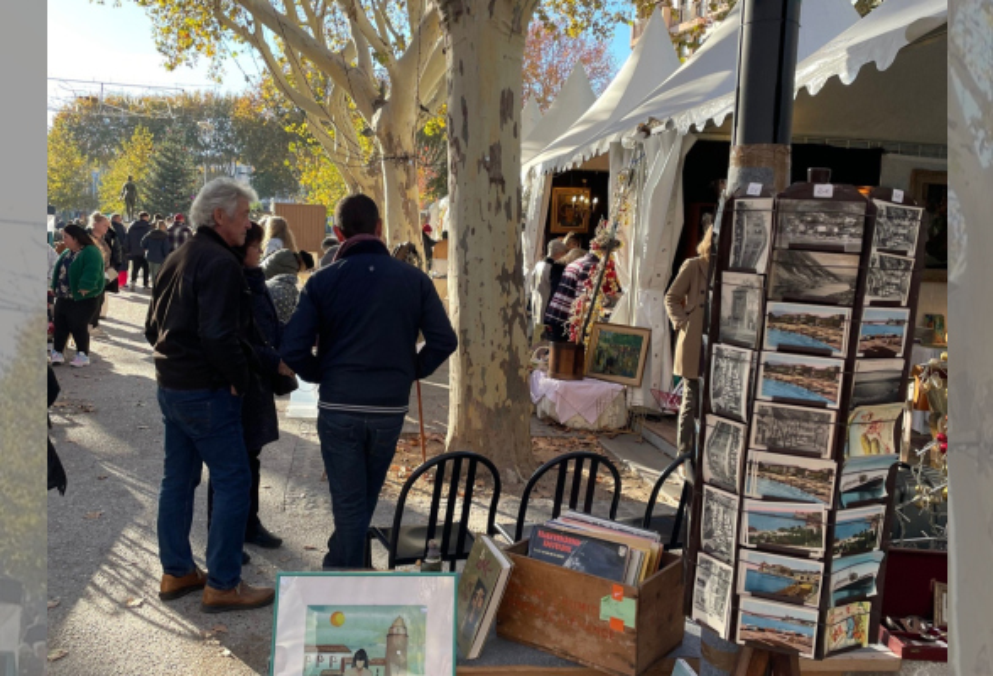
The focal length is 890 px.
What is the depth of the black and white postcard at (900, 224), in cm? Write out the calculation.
Edge pixels: (874, 224), (920, 233)
Real size ≈ 13.0 cm
Size in the image = √((920 - 874)² + (233 - 224)²) = 47 px
Depth = focal length × real size / size in the image = 890 × 13.0 / 47 = 246.2 cm
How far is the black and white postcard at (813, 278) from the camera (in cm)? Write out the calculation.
Edge pixels: (769, 272), (857, 280)
Real size ≈ 24.3 cm
Size in the image = √((857 - 769)² + (280 - 272)²) = 88 px
Depth = focal length × real size / size in the image = 890 × 24.3 / 88 = 245.8 cm
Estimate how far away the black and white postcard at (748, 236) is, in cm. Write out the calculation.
Edge pixels: (754, 197), (747, 271)
Real size ≈ 21.1 cm
Size in the image = √((754 - 747)² + (271 - 197)²) = 74 px
Depth = focal length × real size / size in the image = 890 × 21.1 / 74 = 253.8 cm
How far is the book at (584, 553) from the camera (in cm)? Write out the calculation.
Edge pixels: (528, 539), (628, 565)
Real size ≈ 36.2 cm
Size in the image = √((628 - 528)² + (565 - 539)²) = 103 px
Depth = focal length × real size / size in the image = 890 × 36.2 / 103 = 312.8 cm
